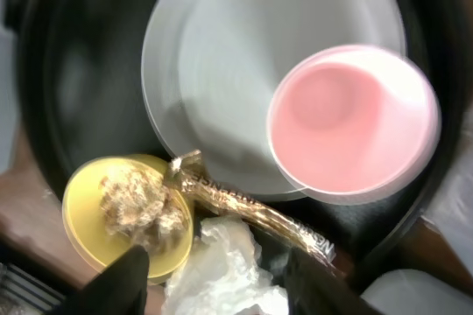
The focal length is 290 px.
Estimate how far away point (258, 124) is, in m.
0.24
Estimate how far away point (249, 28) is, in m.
0.22
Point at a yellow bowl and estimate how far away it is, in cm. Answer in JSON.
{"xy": [99, 246], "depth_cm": 27.0}
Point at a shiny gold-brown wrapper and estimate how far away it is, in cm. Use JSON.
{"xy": [187, 178], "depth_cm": 22.1}
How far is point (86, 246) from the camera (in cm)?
26.4
